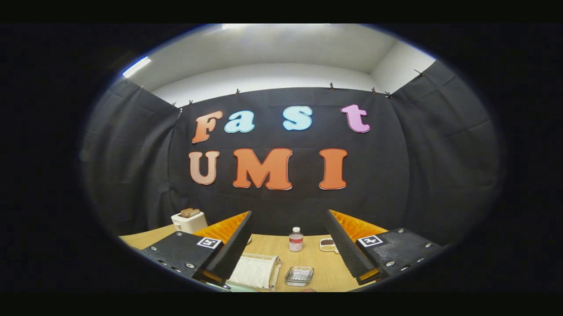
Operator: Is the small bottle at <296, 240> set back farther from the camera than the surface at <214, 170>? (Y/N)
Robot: N
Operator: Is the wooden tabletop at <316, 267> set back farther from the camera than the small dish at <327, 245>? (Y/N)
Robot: N
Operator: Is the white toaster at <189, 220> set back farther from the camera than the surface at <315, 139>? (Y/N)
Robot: N
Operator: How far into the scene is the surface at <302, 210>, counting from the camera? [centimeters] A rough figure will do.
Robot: 83 cm
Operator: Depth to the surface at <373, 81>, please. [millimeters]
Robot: 1874 mm
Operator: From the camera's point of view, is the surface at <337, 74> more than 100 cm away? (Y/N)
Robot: Y
